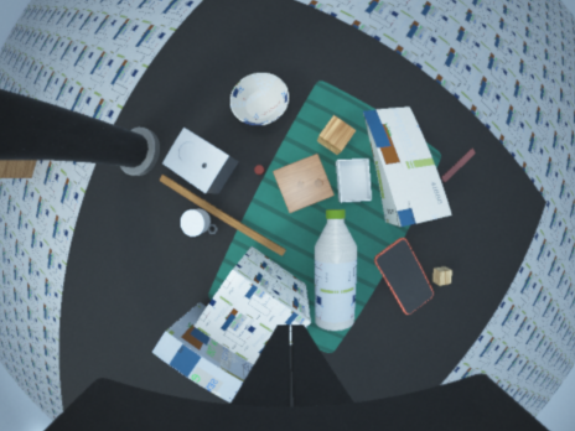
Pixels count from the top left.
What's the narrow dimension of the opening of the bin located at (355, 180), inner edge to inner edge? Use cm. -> 4.7
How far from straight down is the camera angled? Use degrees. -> 5
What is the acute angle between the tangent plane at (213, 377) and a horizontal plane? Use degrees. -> 20
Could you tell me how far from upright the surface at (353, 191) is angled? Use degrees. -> 90
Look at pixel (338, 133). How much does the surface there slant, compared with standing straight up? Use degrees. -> 90
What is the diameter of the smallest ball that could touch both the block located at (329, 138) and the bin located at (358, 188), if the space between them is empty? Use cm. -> 1.1
